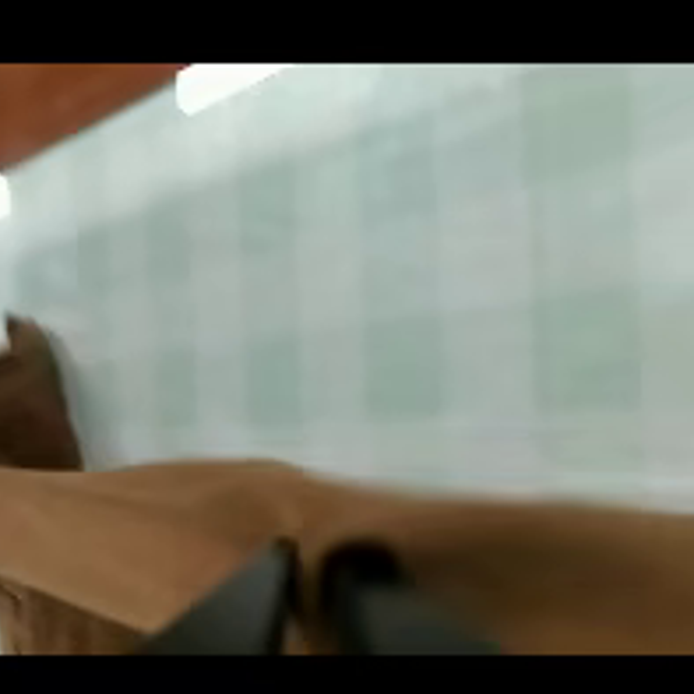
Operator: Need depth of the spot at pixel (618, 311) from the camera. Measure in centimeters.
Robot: The camera is 27.8 centimeters from the spot at pixel (618, 311).
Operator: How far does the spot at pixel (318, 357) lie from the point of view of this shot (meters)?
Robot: Somewhere near 0.364 meters.
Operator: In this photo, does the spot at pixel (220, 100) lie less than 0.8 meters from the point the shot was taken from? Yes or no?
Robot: Yes
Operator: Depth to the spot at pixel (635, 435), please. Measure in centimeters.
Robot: 27.1 centimeters, roughly.
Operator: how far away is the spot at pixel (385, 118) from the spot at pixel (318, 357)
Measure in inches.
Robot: Just about 4.2 inches.
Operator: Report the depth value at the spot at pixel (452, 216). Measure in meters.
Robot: It's 0.322 meters away.
